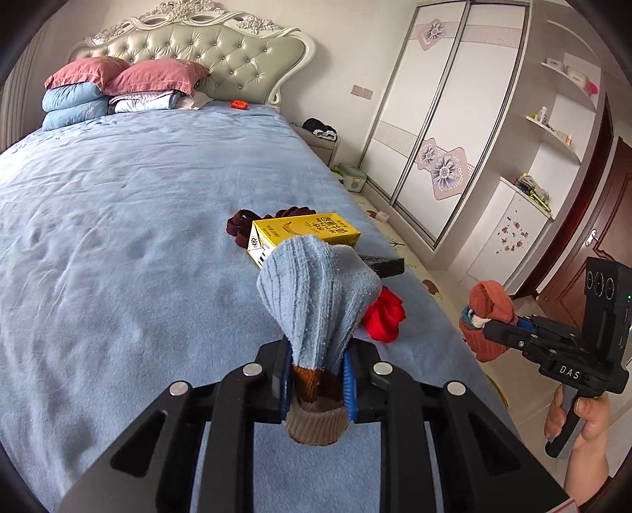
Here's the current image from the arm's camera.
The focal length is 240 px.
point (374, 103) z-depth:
1.78 m
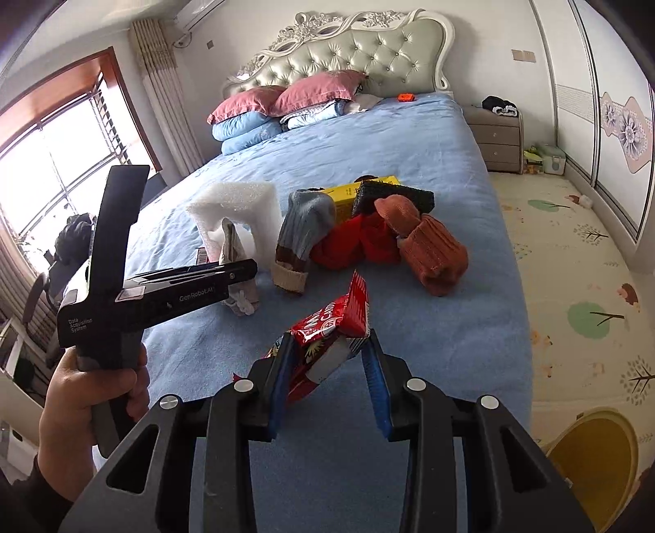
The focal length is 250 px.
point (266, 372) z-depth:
0.09 m
